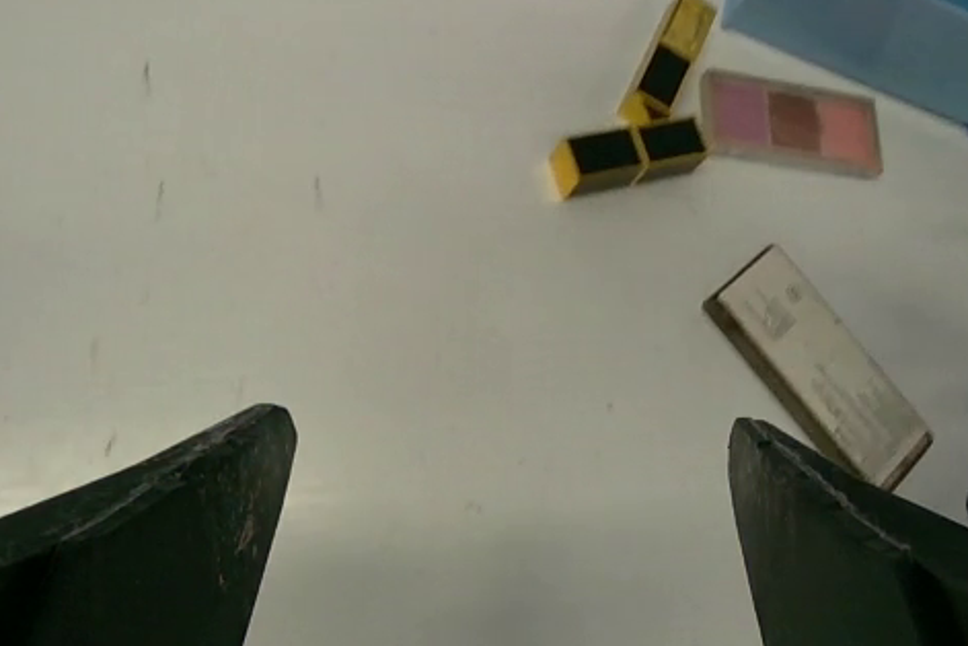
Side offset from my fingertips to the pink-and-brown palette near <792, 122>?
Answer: 14.0 cm right, more or less.
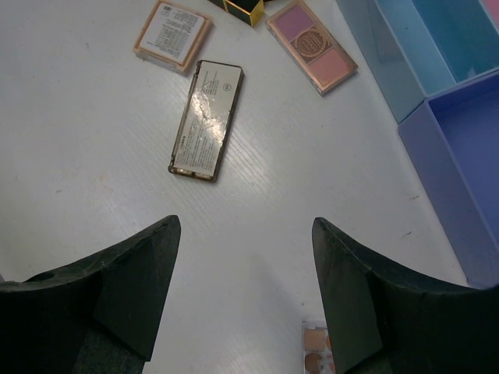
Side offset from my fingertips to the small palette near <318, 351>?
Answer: 6.6 cm right, more or less.
